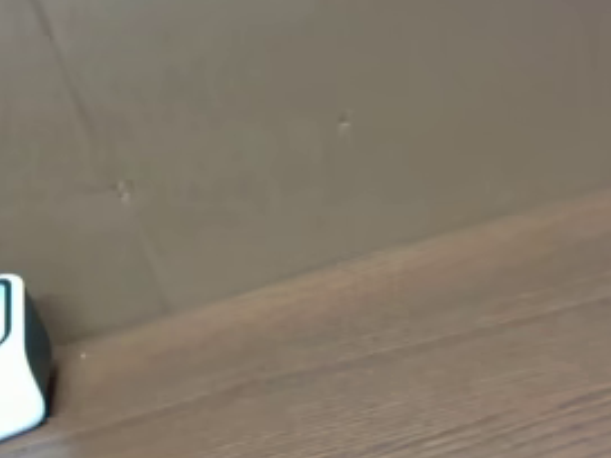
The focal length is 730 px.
point 331,252 camera depth ... 63.7 centimeters.
point 376,144–point 331,252 distance ... 10.0 centimeters.
camera range to point 598,7 ... 57.0 centimeters.
dist point 580,432 to point 598,7 ... 34.6 centimeters.
camera-to-point 340,205 distance ... 62.2 centimeters.
depth order point 117,232 vs point 450,409 - farther ... Point 117,232.
point 580,432 compared to point 376,144, nearer ... Point 580,432.
